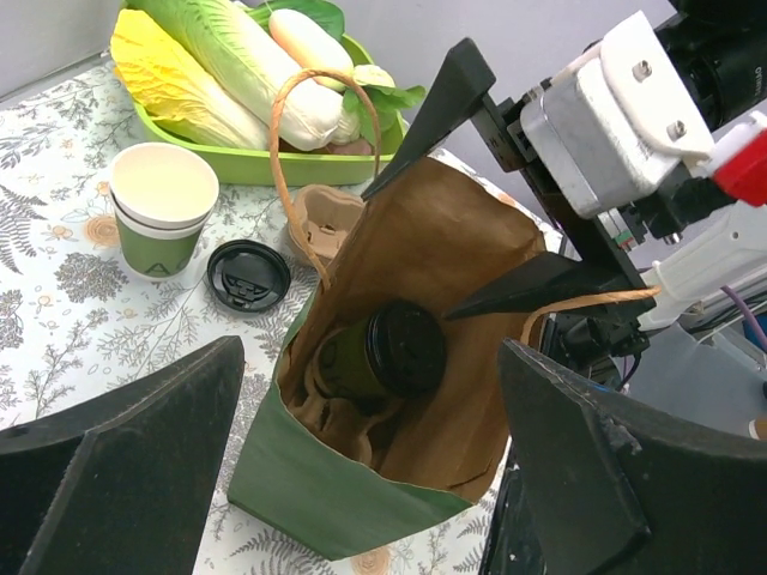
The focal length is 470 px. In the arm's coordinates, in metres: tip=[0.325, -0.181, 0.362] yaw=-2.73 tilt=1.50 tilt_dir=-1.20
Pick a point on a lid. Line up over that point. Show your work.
Lid: at (248, 276)
Where the gripper would land: (216, 518)
Gap right in the image ~ -0.012 m (measured parallel to the ground, though from here the point appears right of the landing spot)
Gap up in the image ~ 0.250 m
Image right, in the arm's axes = (cos(yaw), sin(yaw)) = (cos(-2.73), sin(-2.73)) = (-0.916, -0.400)
Image up, in the arm's axes = (-sin(yaw), cos(yaw)) = (0.400, -0.916)
Move = gap right * image right + gap up * image up = -0.012 * (-0.916, -0.400) + 0.250 * (0.400, -0.916) = (0.111, -0.224) m
New position = tip + move = (0.325, -0.181) + (0.111, -0.224) = (0.436, -0.405) m
Length of the move = sqrt(0.111**2 + (-0.224)**2) = 0.250 m
Already lined up (within 0.02 m)? 0.250 >= 0.02, so no
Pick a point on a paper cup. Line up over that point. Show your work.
Paper cup: at (163, 186)
Where the gripper would land: (216, 518)
Gap right in the image ~ -0.108 m
Gap up in the image ~ 0.237 m
Image right, in the arm's axes = (cos(yaw), sin(yaw)) = (cos(-2.73), sin(-2.73)) = (-0.916, -0.400)
Image up, in the arm's axes = (-sin(yaw), cos(yaw)) = (0.400, -0.916)
Move = gap right * image right + gap up * image up = -0.108 * (-0.916, -0.400) + 0.237 * (0.400, -0.916) = (0.194, -0.174) m
New position = tip + move = (0.325, -0.181) + (0.194, -0.174) = (0.519, -0.355) m
Length of the move = sqrt(0.194**2 + (-0.174)**2) = 0.261 m
Already lined up (within 0.02 m)? 0.261 >= 0.02, so no
